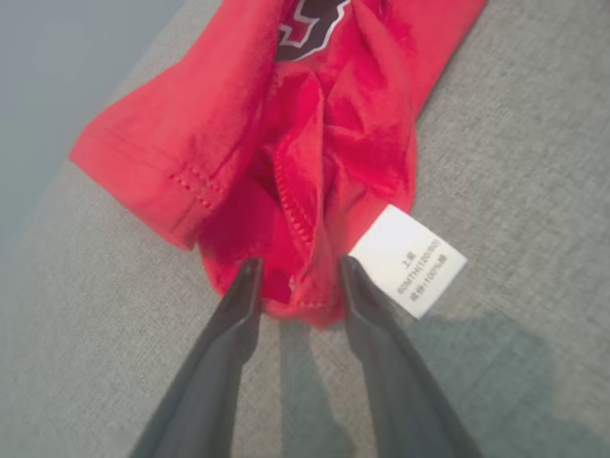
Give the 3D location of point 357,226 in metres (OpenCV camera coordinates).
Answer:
(0.018, -0.001, 0.111)

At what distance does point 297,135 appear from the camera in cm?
11.2

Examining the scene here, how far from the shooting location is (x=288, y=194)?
4.16 inches

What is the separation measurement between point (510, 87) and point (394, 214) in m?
0.06

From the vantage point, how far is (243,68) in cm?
10.7

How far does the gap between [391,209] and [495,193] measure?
0.03 m

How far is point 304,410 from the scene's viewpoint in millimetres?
104

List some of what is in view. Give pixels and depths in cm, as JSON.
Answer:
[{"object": "garment", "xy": [204, 140], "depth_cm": 9.8}]

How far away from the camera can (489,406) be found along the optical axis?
87 millimetres

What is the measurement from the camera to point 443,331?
0.10 meters

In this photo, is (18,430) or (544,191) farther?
(18,430)

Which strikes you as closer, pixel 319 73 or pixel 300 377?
pixel 300 377

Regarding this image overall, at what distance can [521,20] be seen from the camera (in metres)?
0.12

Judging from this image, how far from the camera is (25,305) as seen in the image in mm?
184

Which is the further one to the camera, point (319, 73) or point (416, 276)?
point (319, 73)

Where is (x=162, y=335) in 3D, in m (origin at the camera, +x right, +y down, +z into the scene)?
(-0.062, 0.047, 0.134)

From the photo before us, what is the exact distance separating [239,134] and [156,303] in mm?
90

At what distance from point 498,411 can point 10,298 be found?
0.27 m
